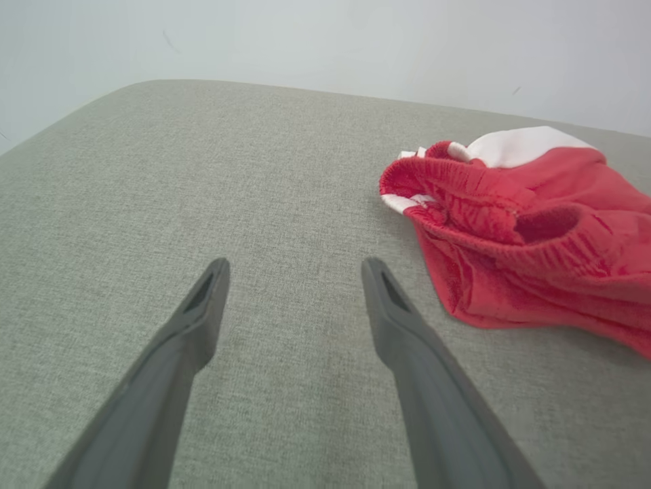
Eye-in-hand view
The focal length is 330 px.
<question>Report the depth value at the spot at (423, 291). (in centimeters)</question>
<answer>Somewhere near 18.7 cm.</answer>
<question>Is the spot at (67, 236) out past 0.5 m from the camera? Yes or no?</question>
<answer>no</answer>
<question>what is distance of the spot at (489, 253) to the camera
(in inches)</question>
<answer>Roughly 6.4 in.</answer>
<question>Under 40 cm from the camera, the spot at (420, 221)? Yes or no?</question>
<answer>yes</answer>
